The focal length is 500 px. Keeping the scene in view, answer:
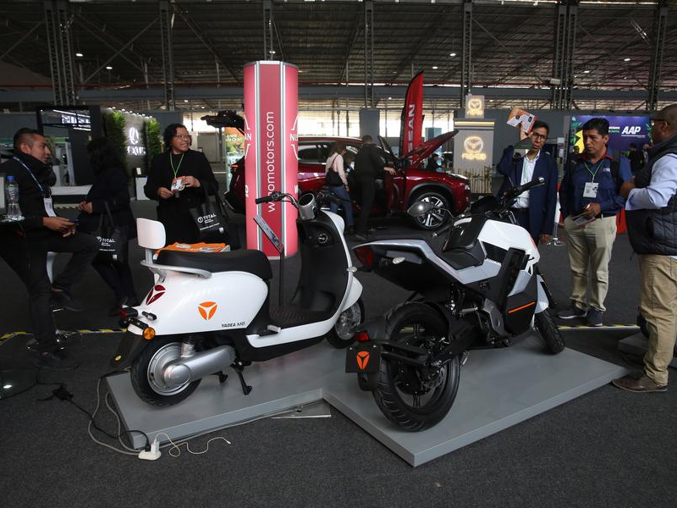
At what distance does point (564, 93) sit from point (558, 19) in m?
2.03

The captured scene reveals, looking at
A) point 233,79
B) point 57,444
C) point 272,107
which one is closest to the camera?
point 57,444

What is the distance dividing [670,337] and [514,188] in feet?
3.73

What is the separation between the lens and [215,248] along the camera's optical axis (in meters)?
2.57

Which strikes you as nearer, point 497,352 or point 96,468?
point 96,468

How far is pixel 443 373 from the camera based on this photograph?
2279 mm

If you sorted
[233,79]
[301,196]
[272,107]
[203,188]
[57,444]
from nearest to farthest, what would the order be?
1. [57,444]
2. [301,196]
3. [203,188]
4. [272,107]
5. [233,79]

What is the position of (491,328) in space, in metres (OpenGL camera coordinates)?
(0.79, -0.39, -2.55)

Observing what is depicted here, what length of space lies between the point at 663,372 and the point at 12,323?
14.9 ft

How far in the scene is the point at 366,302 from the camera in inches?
172

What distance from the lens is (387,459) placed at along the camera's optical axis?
211 cm

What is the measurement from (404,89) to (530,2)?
16.1ft

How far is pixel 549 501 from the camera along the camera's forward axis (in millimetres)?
1830

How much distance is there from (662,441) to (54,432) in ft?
9.17

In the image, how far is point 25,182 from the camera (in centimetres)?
308

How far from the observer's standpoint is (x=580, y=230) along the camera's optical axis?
12.1 feet

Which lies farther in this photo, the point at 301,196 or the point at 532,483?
the point at 301,196

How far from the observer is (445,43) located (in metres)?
18.3

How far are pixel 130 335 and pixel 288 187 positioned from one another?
3.91 meters

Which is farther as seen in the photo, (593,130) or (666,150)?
(593,130)

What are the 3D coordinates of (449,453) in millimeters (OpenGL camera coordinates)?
(482, -862, -2148)

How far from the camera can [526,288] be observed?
277 cm

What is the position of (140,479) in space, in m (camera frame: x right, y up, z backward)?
(-0.79, -0.90, -2.01)
